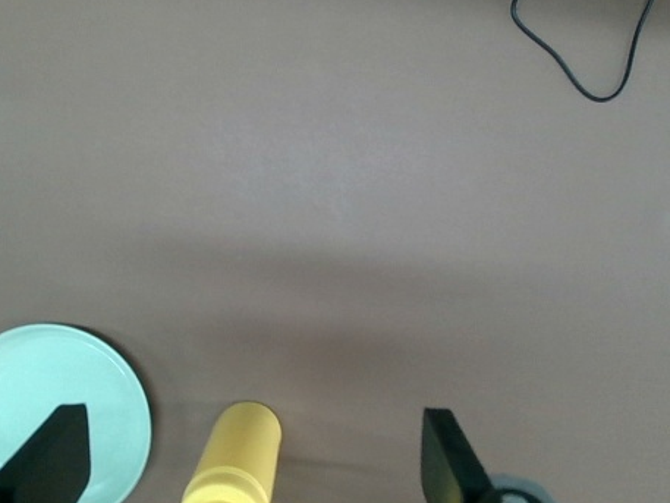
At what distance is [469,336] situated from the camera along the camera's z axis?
56.0 centimetres

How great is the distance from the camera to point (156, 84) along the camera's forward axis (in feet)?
1.742

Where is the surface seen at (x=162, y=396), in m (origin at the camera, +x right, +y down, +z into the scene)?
(-0.171, 0.143, 0.557)

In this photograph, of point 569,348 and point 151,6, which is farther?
point 569,348

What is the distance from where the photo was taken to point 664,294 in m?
0.562

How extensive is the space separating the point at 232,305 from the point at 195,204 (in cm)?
10.5

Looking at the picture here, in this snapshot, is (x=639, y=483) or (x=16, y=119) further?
(x=639, y=483)

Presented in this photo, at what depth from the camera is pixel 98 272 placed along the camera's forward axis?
54.5cm

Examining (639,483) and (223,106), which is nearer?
(223,106)

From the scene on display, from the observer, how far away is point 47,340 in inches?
21.13

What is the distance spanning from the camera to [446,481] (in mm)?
128

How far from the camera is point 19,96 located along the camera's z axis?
1.733 feet

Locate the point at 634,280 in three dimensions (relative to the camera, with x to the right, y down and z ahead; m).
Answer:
(0.284, 0.027, 0.560)

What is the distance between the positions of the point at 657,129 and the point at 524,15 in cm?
16.7

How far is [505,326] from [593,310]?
0.279 ft

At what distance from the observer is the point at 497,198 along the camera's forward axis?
21.63 inches

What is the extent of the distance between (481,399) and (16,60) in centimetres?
56.1

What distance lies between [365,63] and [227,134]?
0.486 ft

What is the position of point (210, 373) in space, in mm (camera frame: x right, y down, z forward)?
(-123, 119, 557)

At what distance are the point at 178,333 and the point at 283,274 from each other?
0.119 metres

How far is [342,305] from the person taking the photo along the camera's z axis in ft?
1.818
